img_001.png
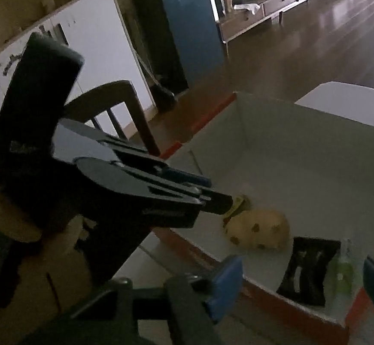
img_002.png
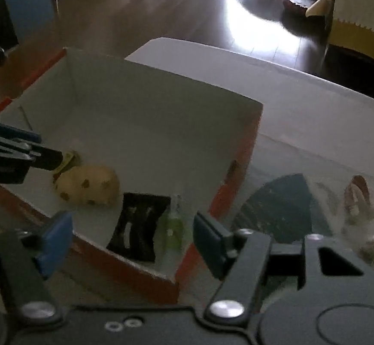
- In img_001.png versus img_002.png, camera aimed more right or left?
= left
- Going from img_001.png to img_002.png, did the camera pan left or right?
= right
